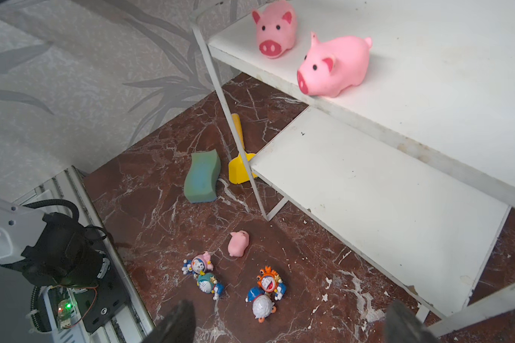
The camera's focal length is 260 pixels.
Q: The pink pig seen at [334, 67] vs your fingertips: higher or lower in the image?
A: higher
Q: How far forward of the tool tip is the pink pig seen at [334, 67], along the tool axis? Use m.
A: 0.098 metres
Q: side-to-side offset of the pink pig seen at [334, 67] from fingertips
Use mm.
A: right 31 millimetres
